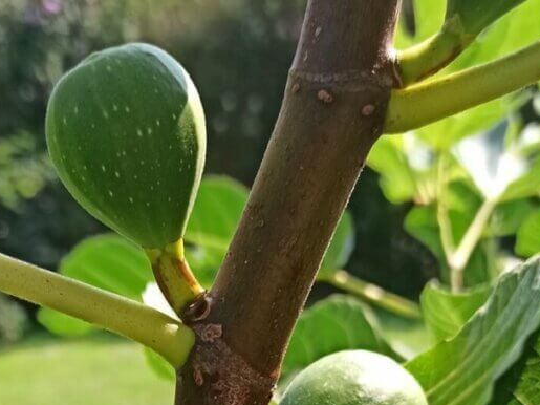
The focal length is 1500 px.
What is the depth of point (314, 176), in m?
0.264
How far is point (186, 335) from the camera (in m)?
0.265
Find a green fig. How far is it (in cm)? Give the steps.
Position in the image: (133, 150)
Edges: (103, 51), (180, 310)
Apparent span = sqrt((180 - 103)^2 + (310 - 51)^2) = 270 px
Physical span: about 5.0 cm
Depth = focal length * physical span / apparent span = 1500 * 5.0 / 270 = 27.8 cm
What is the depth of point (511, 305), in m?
0.304
